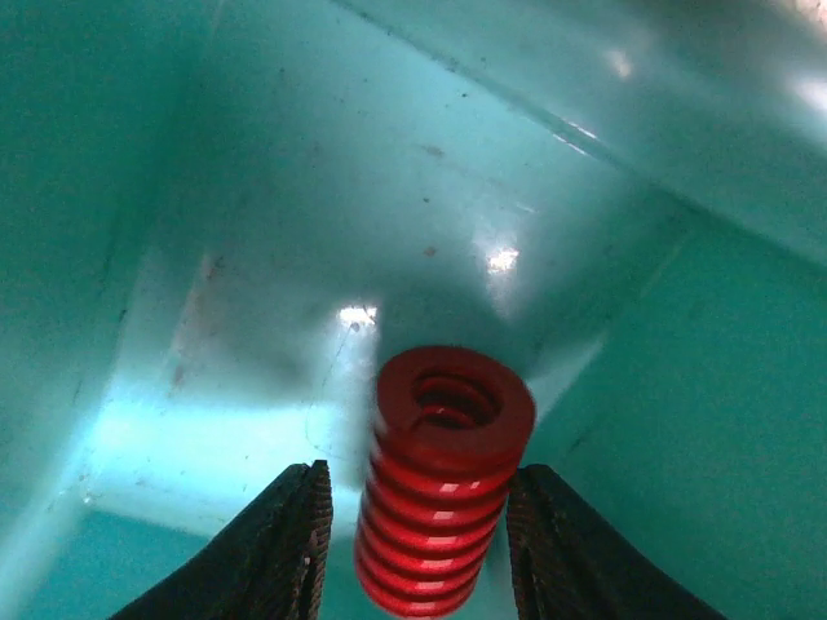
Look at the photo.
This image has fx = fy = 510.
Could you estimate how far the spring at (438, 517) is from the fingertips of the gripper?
0.8 centimeters.
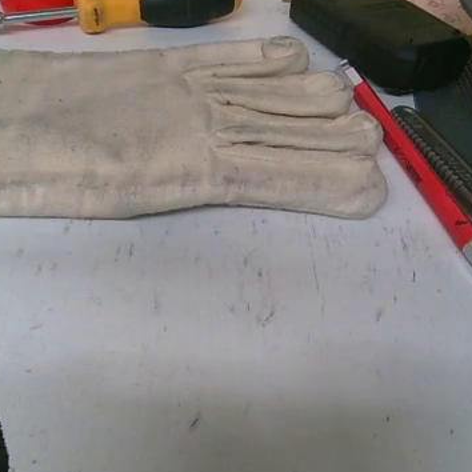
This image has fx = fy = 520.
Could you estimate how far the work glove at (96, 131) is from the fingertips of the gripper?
17.0 centimeters.
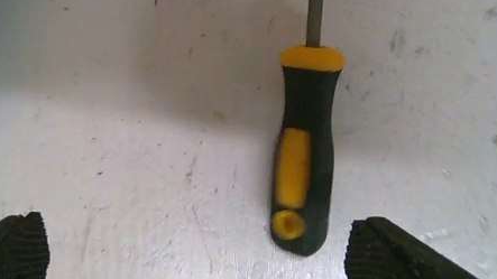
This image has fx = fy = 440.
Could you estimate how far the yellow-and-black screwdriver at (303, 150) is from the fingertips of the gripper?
4.5 centimeters.
